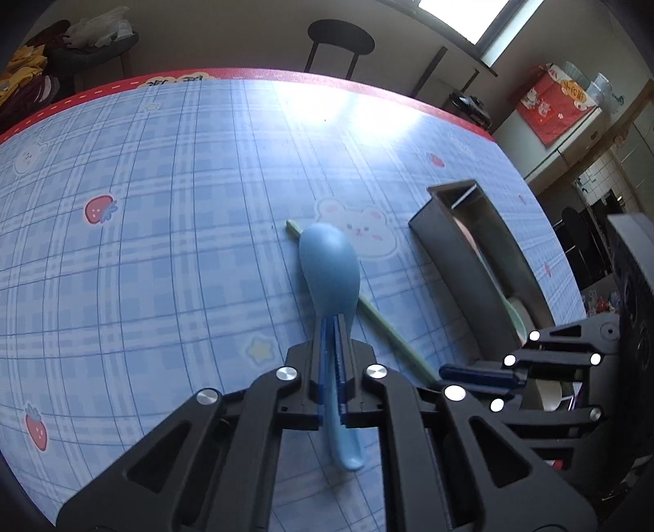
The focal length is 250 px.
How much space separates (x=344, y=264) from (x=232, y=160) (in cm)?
12.1

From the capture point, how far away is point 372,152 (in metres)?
0.239

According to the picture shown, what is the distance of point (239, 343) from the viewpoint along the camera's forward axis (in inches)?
4.78

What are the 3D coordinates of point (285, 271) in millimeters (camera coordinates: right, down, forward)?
(-24, 5, 149)

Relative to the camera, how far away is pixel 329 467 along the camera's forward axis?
10.4 centimetres

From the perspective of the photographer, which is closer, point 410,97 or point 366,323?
point 366,323

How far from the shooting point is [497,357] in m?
0.161

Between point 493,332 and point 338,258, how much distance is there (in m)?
0.139

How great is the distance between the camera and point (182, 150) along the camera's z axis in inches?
6.32

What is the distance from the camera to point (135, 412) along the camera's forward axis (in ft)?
0.272

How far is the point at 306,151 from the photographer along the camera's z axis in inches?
8.06

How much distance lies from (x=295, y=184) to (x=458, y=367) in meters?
0.172

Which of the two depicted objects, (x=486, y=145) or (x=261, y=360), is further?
(x=486, y=145)

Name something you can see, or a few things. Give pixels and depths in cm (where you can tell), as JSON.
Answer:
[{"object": "light blue spoon", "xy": [329, 266], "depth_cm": 12.9}, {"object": "black stool", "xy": [341, 39]}]

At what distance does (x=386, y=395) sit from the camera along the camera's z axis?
0.216 ft

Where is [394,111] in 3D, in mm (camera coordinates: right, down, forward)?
(101, -226, 319)

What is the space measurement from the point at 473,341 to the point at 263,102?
0.997 ft
